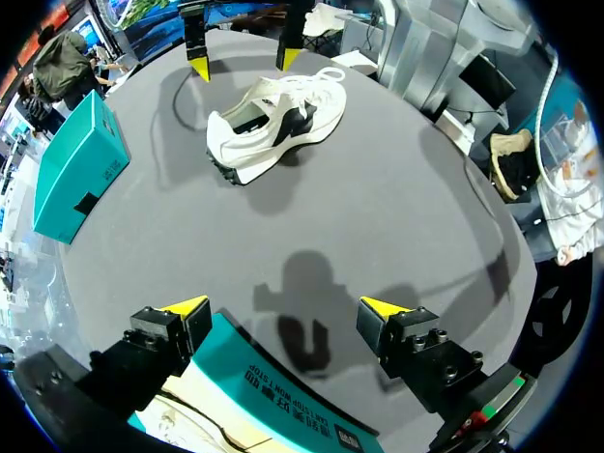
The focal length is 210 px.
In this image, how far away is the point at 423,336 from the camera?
6.6cm

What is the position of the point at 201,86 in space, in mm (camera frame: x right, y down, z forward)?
(-267, -381, 408)

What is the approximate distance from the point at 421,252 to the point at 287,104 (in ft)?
1.03

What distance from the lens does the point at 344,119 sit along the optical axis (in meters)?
0.37

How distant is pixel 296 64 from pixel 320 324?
61.7cm

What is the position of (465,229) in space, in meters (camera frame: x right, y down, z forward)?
(0.331, 0.005, 0.316)

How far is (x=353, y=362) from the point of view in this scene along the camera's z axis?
0.25m

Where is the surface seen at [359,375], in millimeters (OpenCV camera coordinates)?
(90, 225, 241)

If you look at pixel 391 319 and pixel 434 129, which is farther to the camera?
pixel 434 129

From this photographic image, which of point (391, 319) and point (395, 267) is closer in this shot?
point (391, 319)

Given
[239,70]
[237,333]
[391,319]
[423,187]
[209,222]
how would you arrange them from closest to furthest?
1. [391,319]
2. [237,333]
3. [209,222]
4. [423,187]
5. [239,70]

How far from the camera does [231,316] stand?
26.2 centimetres

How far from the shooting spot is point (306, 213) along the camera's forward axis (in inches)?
12.26

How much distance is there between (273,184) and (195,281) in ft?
0.65

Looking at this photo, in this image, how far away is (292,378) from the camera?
23.8cm

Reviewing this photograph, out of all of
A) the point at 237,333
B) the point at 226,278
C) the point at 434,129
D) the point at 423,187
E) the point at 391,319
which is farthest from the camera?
the point at 434,129

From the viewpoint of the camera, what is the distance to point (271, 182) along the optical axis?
32.5cm

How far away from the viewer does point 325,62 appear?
44.8 cm

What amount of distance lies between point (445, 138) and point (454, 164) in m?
0.08

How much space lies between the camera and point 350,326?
265 millimetres

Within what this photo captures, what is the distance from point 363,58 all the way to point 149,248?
1.28 m

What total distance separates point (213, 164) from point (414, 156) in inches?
15.39

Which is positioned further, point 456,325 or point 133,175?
point 133,175
